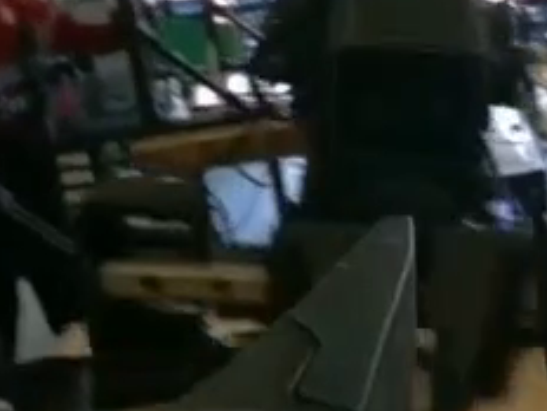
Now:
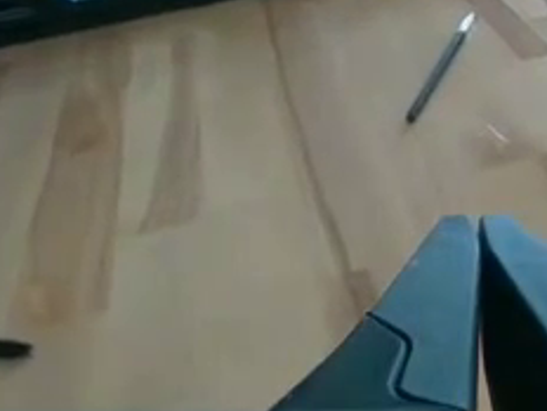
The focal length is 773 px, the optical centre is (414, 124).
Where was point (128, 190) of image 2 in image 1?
out of view
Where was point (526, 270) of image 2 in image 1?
on the gripper
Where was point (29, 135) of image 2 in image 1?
out of view
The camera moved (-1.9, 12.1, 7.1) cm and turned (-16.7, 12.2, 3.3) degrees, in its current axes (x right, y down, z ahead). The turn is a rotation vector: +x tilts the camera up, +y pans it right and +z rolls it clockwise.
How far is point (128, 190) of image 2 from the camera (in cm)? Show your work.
Match in image 1: out of view, so can't triangulate
Estimated depth ≈ 40.6 cm
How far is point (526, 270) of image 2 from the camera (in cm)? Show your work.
Match in image 1: it moves with the camera, so can't triangulate
Estimated depth ≈ 8.6 cm
